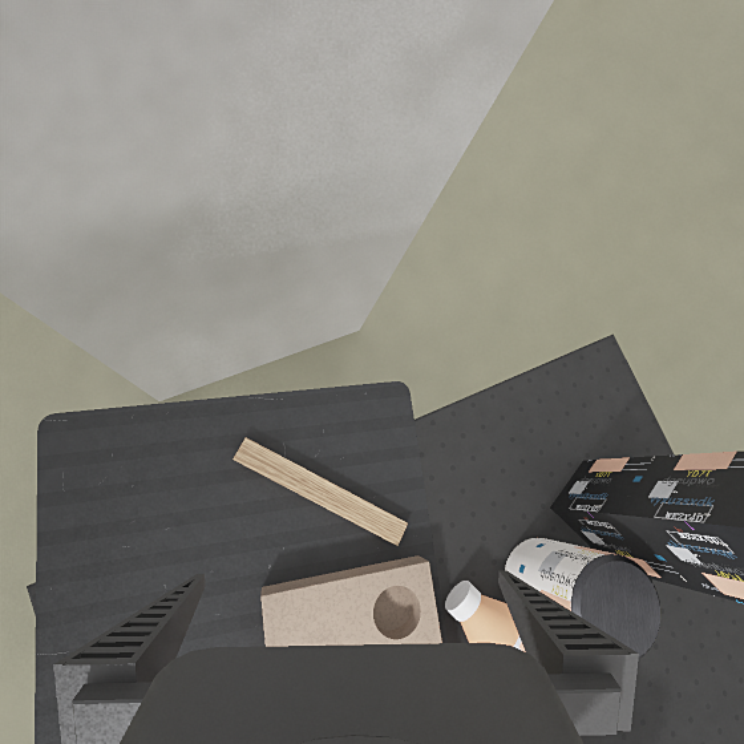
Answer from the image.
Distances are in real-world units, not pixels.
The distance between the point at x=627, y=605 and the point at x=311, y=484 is 26 cm.
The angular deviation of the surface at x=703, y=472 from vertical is 0°.
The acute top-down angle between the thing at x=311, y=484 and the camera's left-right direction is 27°.
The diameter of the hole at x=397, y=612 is 4 cm.
